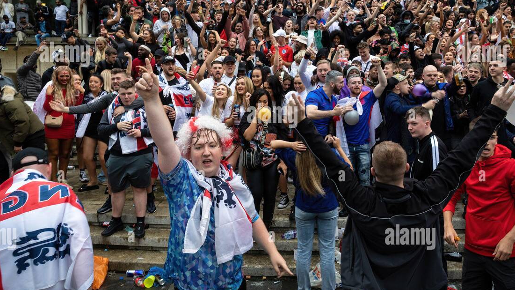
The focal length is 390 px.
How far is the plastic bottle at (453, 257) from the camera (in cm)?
502.3
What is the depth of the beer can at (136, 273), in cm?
484.0
